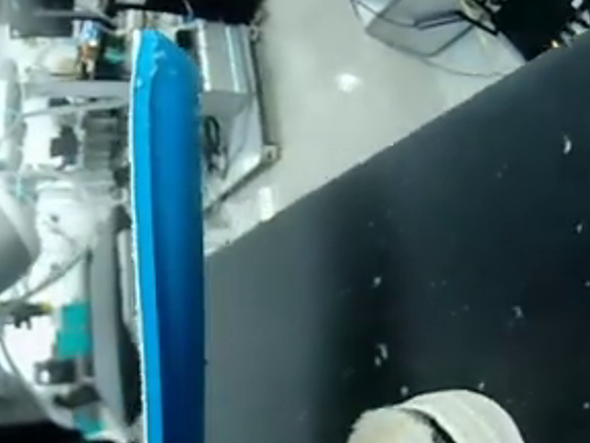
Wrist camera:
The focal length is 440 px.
- Less than 0.095 m from the camera: is that where pixel x=175, y=181 is? True or false?
= True.
- In this picture, how far from the camera is pixel x=257, y=107 in metres?
= 1.90
- Let me know whether pixel x=312, y=66 is farther from the camera than 3 m. True or false?
= False.
- Looking from the camera, how much further away is pixel x=474, y=44 than pixel x=492, y=179 in metres?
= 0.72
- Please give distance of pixel x=257, y=107 from pixel x=474, y=44. [metres]
= 1.16
- Please estimate how far pixel x=248, y=1 lies from pixel x=312, y=66. [metres]
= 0.64
- How much distance separates the camera from pixel x=255, y=191 in metres?
= 2.00
